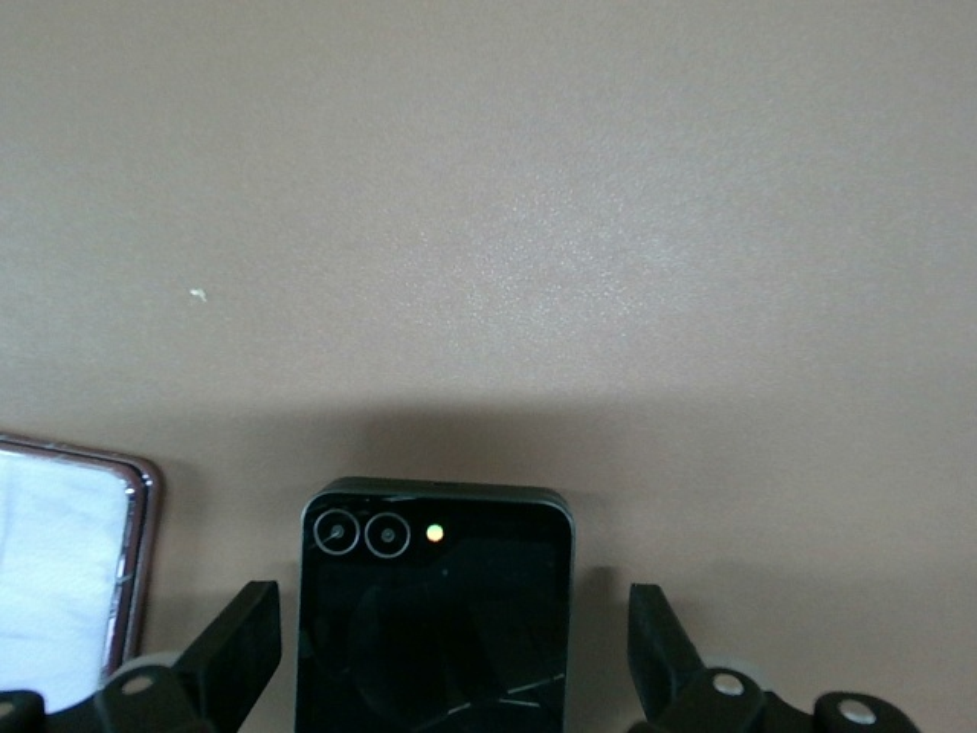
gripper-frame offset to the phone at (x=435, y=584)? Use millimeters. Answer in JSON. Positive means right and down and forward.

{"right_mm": -4, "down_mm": -9, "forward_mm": -12}

